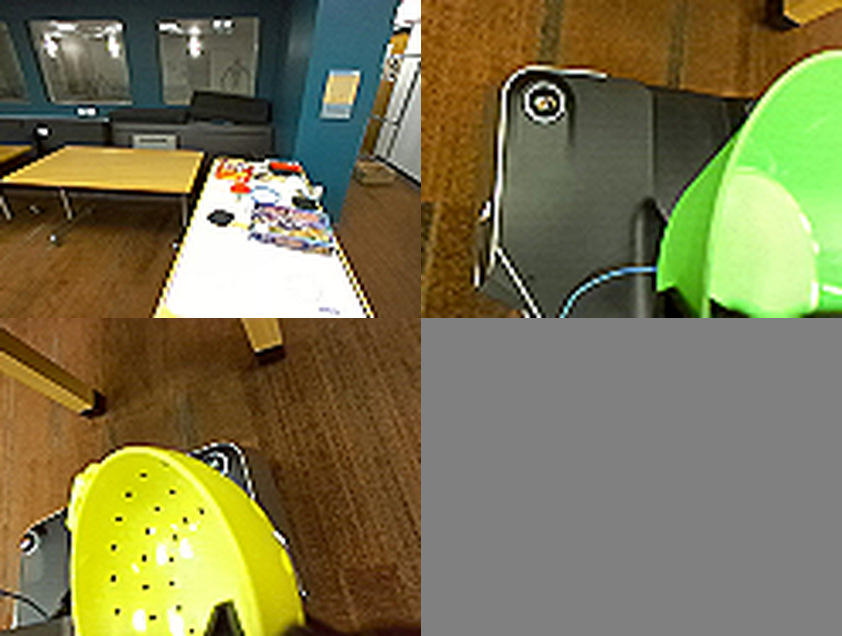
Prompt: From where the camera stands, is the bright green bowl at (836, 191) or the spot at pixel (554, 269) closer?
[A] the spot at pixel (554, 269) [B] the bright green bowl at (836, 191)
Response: B

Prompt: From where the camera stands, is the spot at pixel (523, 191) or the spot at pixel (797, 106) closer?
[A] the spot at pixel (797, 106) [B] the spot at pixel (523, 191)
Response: A

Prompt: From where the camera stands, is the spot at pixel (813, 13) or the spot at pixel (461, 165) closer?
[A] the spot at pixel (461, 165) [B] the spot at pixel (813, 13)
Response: A

